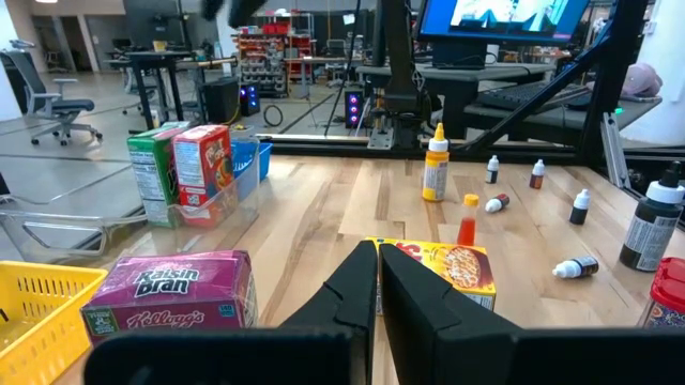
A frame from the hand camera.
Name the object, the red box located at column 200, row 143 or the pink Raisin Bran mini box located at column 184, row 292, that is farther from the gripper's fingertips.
the red box
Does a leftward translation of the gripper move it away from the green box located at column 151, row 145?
nope
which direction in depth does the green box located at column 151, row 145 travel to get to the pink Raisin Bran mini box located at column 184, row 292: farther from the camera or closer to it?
closer
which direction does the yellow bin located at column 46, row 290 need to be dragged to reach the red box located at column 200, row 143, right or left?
right
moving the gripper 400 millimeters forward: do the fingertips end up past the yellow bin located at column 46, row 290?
yep
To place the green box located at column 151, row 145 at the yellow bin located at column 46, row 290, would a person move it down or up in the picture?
down
